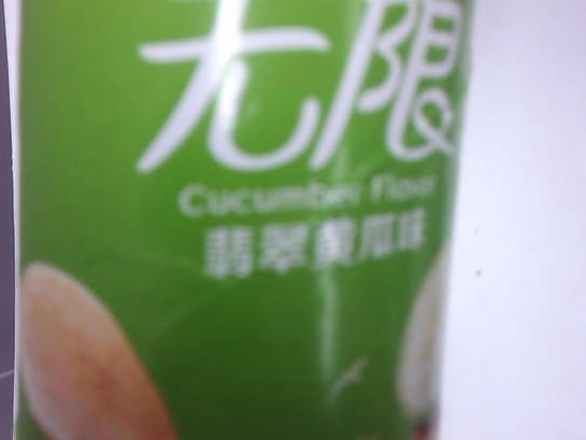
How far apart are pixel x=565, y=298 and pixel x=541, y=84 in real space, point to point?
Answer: Around 115 millimetres.
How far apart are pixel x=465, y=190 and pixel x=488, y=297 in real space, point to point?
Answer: Around 58 millimetres.
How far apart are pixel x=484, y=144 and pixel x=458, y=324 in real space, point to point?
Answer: Around 98 millimetres.
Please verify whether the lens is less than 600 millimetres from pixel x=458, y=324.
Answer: Yes.
